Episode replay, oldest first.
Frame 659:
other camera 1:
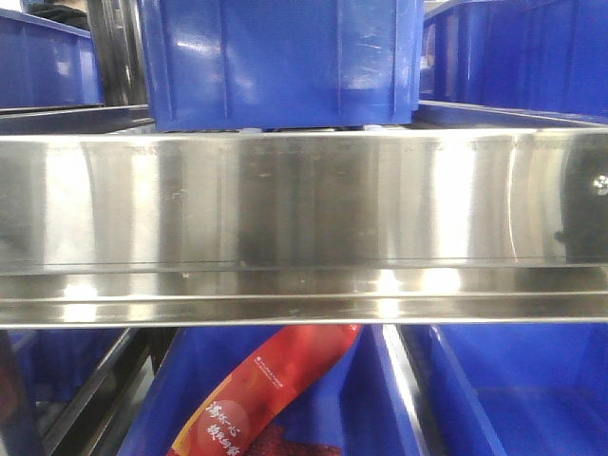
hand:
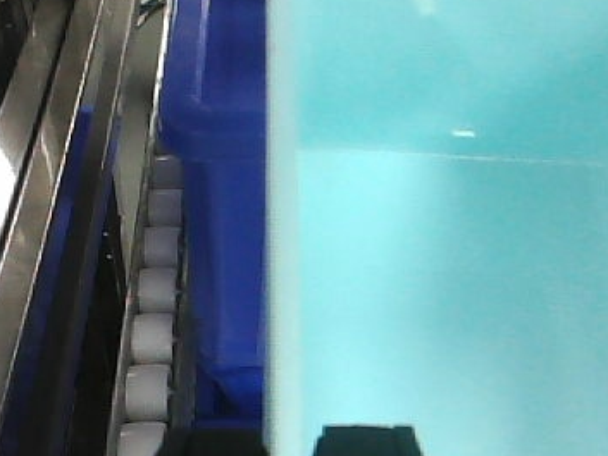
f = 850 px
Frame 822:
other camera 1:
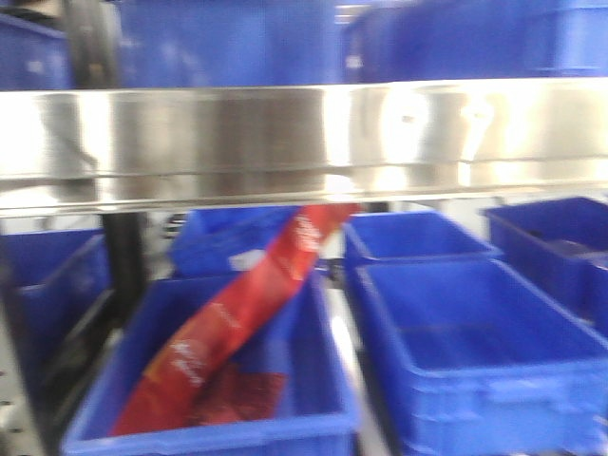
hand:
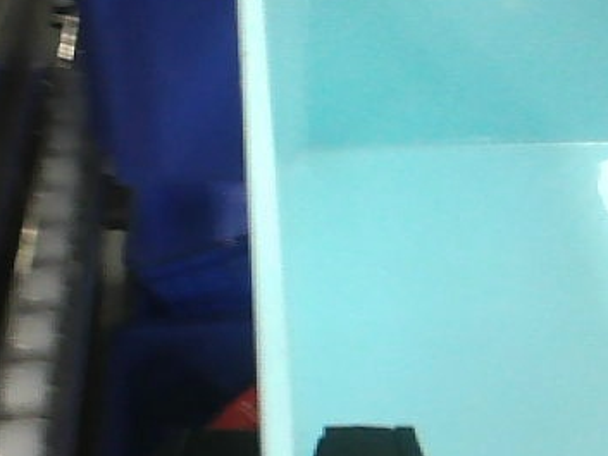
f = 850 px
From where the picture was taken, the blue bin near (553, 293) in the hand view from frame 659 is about 228 mm away.
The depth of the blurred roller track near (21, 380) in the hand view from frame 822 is 471 mm.
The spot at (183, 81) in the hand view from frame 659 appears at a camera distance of 344 mm.
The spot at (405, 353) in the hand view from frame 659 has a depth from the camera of 223 mm.
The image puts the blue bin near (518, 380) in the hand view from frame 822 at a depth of 218 mm.
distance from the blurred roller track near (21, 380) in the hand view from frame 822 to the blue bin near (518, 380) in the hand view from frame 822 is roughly 334 mm
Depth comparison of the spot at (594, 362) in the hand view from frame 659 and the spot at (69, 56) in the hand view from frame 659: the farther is the spot at (69, 56) in the hand view from frame 659.
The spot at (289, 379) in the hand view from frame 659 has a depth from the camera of 108 mm.
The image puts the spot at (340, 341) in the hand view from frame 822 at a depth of 226 mm.
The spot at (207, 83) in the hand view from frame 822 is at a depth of 515 mm.
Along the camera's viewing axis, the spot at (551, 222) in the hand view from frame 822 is 235 mm out.
